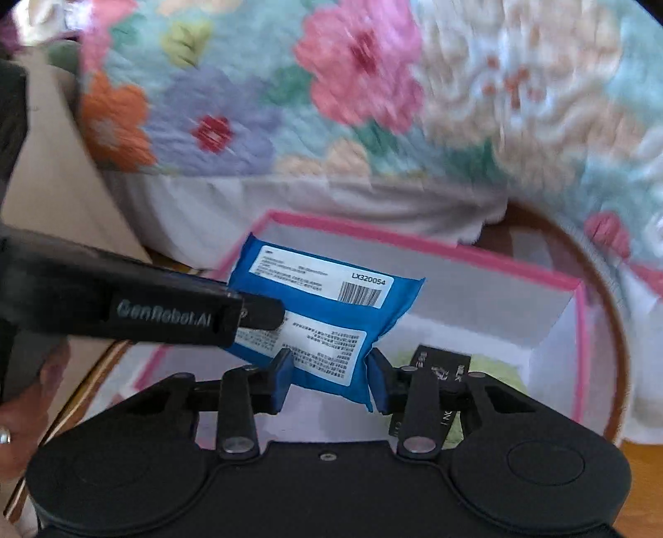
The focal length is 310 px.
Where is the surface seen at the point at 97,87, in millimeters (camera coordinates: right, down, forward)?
(-276, -238, 234)

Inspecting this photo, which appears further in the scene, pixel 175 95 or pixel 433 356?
pixel 175 95

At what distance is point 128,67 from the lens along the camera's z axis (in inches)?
8.56

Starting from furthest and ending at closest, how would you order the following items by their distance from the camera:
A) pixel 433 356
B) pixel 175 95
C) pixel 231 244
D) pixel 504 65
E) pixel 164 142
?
pixel 231 244
pixel 164 142
pixel 175 95
pixel 433 356
pixel 504 65

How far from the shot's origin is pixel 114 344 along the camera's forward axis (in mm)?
343

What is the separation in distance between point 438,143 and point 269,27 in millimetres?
200

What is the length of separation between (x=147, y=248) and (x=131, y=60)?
0.964 ft

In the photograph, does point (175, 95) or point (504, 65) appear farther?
point (175, 95)

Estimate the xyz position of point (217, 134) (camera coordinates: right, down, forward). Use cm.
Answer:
(-11.8, -16.2, 28.9)

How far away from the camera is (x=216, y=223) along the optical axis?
35.7 cm

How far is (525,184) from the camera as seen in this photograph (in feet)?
0.599

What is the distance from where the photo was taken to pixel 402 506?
41 millimetres

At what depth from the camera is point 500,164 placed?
7.24 inches

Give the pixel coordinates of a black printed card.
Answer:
[441,364]

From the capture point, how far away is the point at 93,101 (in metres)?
0.247

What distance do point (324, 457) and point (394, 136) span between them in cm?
25.3

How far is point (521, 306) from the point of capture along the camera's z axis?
0.712 ft

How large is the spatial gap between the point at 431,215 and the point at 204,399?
0.285m
